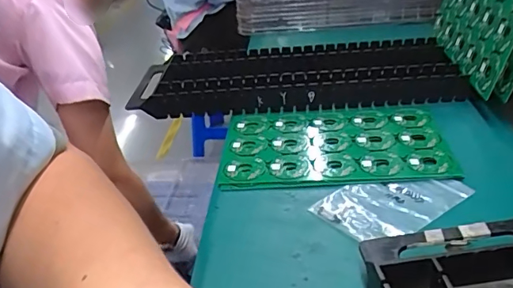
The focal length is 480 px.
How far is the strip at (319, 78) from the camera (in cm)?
63.3
